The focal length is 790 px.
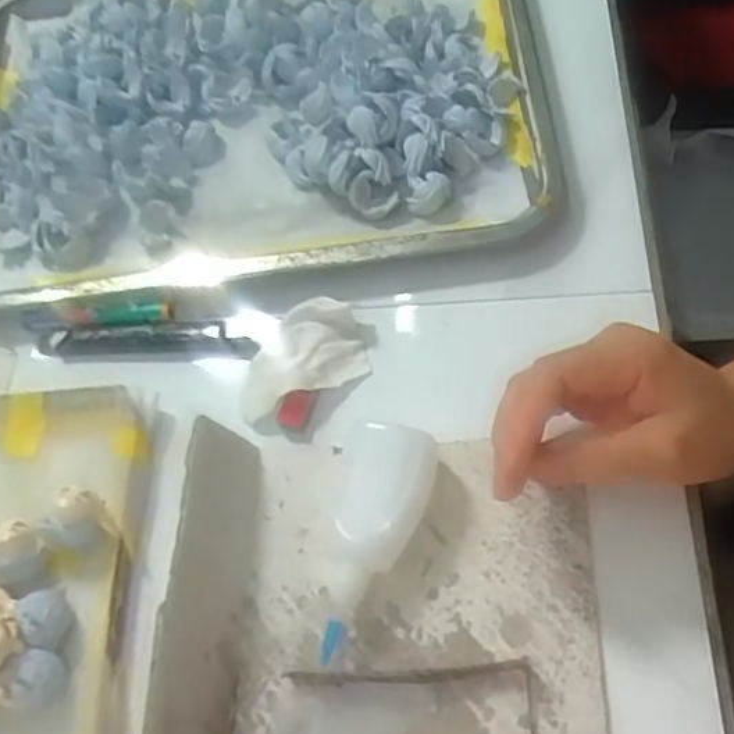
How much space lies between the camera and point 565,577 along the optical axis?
1.116ft

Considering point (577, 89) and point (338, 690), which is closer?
point (338, 690)

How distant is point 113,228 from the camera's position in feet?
1.566

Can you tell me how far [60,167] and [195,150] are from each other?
76mm

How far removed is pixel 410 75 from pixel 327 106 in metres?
0.052

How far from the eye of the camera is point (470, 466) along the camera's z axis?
373mm

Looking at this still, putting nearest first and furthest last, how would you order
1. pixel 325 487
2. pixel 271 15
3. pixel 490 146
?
pixel 325 487, pixel 490 146, pixel 271 15

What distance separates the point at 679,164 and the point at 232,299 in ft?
1.916

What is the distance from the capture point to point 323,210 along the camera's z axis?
0.460 meters

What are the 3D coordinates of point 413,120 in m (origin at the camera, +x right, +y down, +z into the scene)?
(0.027, -0.135, 0.444)

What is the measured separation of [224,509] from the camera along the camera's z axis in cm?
35.8

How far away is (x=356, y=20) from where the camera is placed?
0.518 m

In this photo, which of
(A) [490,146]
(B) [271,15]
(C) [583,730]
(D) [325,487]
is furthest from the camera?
(B) [271,15]

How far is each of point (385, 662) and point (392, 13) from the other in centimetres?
38.0

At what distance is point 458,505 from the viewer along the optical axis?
0.367m

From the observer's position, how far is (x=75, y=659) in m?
0.363

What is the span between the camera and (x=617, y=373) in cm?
30.5

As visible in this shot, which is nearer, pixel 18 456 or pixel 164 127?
pixel 18 456

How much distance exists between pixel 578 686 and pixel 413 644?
0.238 ft

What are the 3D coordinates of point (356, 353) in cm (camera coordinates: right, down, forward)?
(-0.4, -0.6, 41.4)

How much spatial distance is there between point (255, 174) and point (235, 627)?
26.3 centimetres

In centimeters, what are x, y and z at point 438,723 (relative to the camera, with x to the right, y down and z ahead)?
(3.0, 14.6, 31.9)
